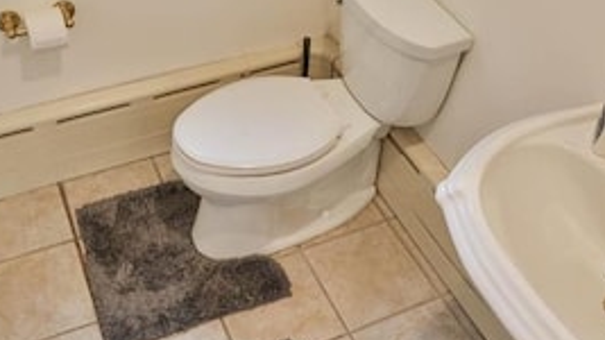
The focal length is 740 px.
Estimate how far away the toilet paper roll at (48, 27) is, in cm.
189.2
